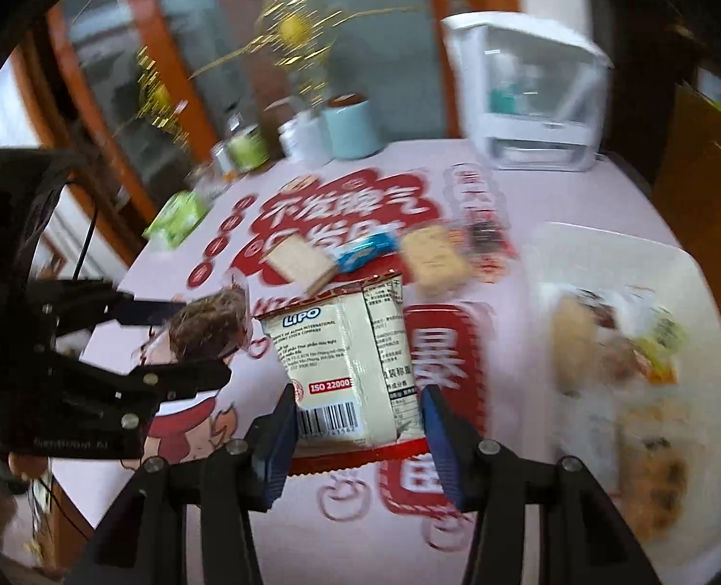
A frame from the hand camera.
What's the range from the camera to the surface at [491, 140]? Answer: 16.3 in
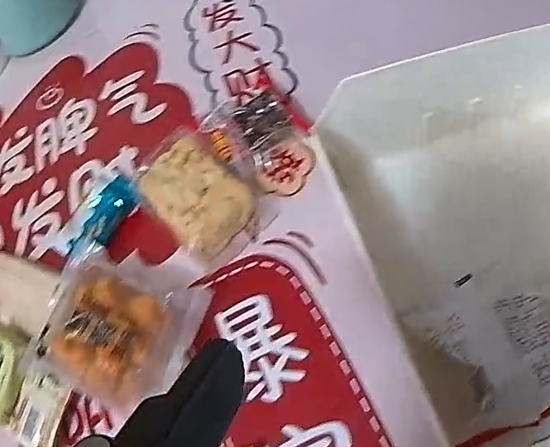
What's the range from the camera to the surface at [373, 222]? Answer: 13.3 in
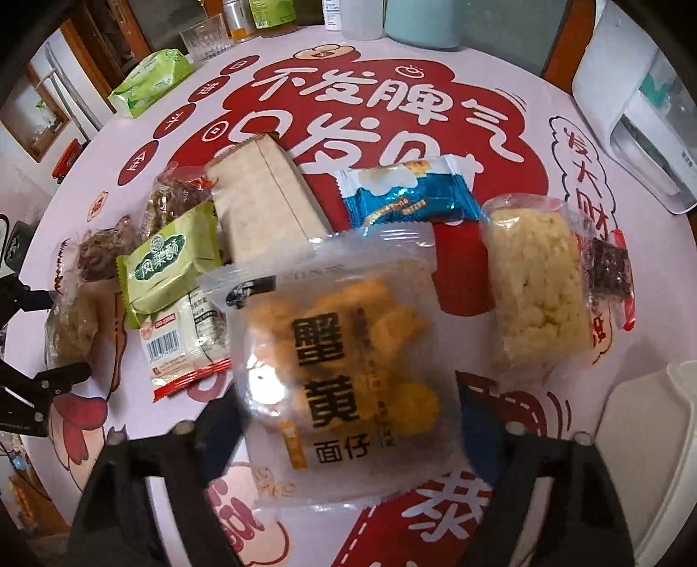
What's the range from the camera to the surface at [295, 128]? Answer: 7.0 in
